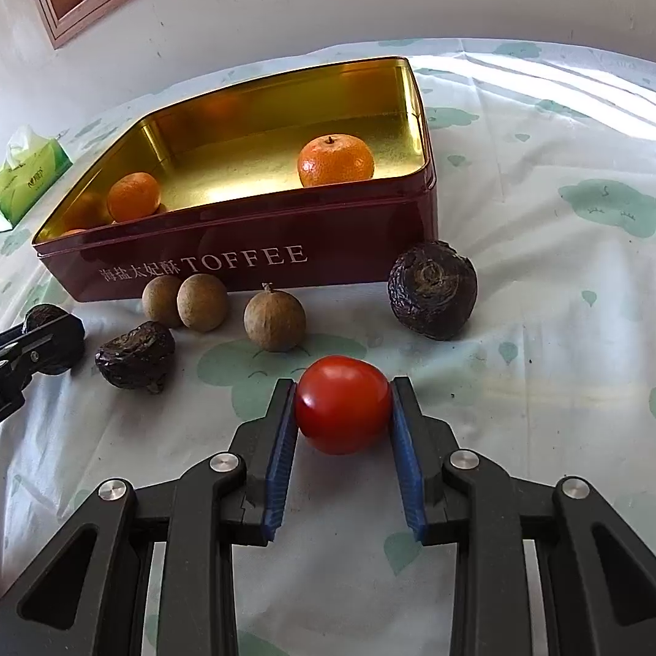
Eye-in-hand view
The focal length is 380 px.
Can you estimate how wide the brown fruit seen at 275,318 actually is (mm)? A rough figure will do. Tell me briefly.
Just about 25 millimeters.

Which sits further from the lens, the mandarin seen at 332,158 or the brown fruit seen at 275,318? Tell me briefly.
The mandarin.

Tell me if the red tomato would slide into a 60 millimeters opening without touching the sides. (Y/N)
Y

Depth estimate for the red tomato, please. I need it in mm. A rough figure will do. Tell me briefly.
Looks like 104 millimeters.

